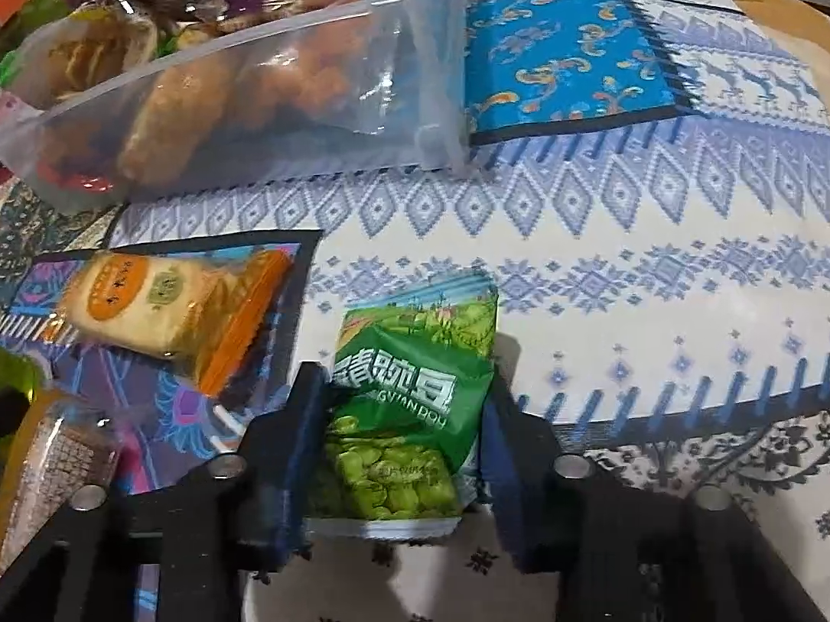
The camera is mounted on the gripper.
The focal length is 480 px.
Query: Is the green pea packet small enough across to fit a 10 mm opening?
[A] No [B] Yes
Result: [A]
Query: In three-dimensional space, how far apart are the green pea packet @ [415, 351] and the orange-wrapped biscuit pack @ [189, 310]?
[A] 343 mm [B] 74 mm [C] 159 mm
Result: [B]
